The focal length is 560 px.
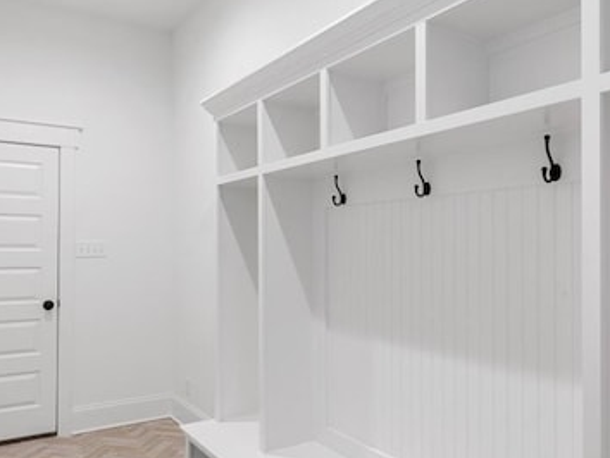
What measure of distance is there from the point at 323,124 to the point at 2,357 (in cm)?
294

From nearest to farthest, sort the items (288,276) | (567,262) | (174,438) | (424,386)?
(567,262)
(424,386)
(288,276)
(174,438)

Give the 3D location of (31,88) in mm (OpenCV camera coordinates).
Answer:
(-1887, -964, 3861)

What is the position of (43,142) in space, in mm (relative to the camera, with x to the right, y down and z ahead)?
(-1814, -599, 3868)

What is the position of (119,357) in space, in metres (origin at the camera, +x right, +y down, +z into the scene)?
(-1.38, 0.96, 4.08)

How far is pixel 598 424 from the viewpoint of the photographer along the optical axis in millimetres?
1131

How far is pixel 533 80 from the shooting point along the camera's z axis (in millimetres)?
1640

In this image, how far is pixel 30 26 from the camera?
387cm

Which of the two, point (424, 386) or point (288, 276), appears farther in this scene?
point (288, 276)

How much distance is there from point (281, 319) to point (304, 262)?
274 mm

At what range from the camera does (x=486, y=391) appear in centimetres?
173

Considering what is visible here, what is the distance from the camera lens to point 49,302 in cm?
383

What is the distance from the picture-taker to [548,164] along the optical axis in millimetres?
1570

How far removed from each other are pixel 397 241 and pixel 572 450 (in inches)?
35.5

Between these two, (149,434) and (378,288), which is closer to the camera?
(378,288)

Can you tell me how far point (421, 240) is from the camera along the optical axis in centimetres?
199

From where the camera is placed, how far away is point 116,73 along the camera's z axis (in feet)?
13.7

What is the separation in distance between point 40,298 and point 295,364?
226 centimetres

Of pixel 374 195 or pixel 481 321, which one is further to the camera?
pixel 374 195

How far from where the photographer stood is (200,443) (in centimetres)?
244

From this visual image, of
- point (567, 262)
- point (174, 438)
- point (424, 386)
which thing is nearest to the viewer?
point (567, 262)

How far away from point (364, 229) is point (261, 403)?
861 millimetres

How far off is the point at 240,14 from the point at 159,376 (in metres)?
2.65
